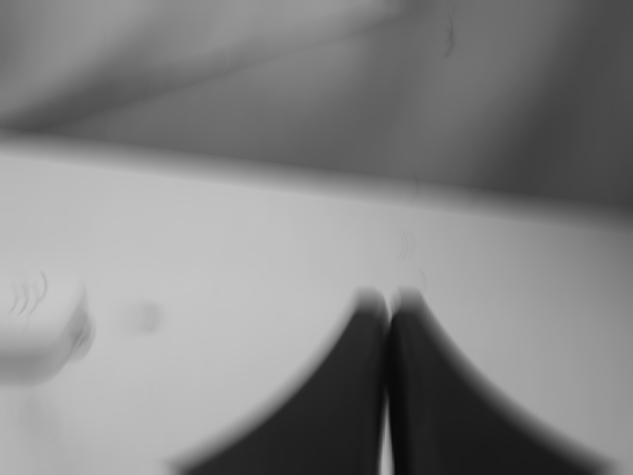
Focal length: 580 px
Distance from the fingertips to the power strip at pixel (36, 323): 34 cm.
